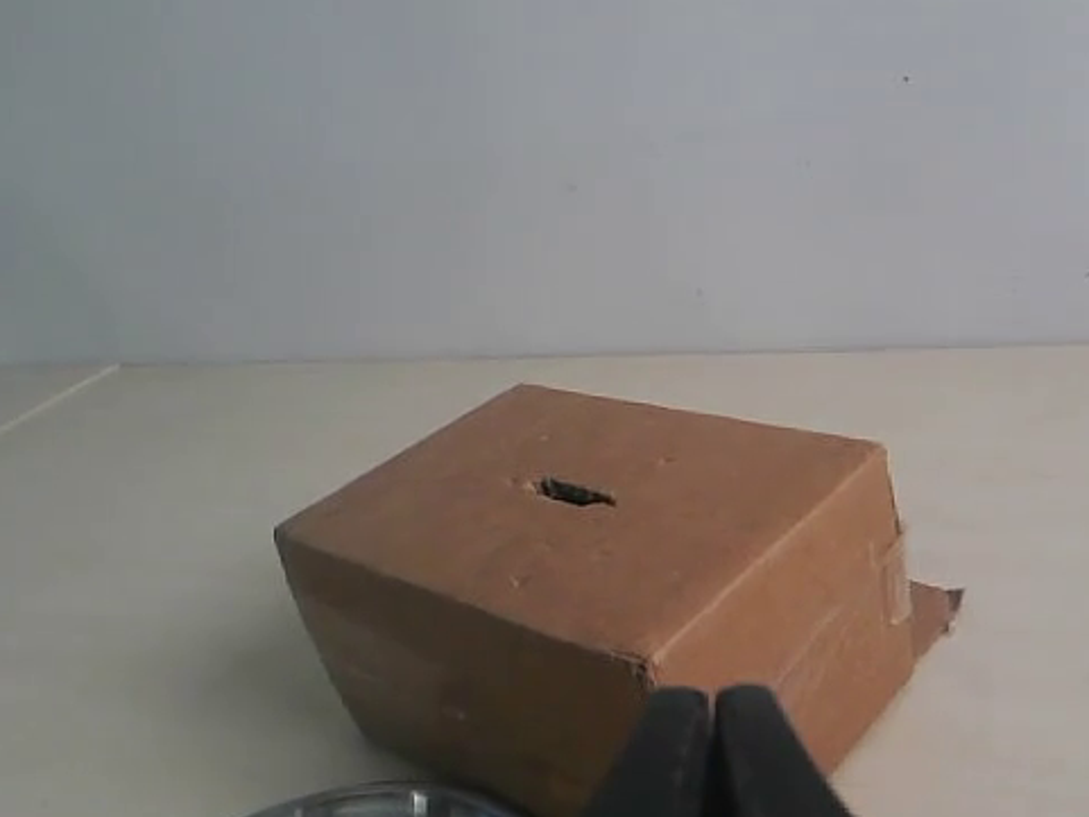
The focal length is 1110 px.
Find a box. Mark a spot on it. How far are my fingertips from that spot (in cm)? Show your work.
Where the fingertips would meet: pixel (715, 773), depth ≈ 12.0 cm
Box: pixel (571, 551), depth ≈ 36.3 cm
Ahead = object depth − fingertip depth = 36.3 − 12.0 = 24.3 cm
Right of the fingertips ≈ -4.4 cm
Down from the fingertips ≈ -0.4 cm
Total distance = √(ahead² + right² + down²) = √(24.3² + (-4.4)² + (-0.4)²) = 24.7 cm
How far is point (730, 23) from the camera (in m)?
0.636
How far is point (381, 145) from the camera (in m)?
0.775
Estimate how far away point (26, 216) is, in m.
0.951
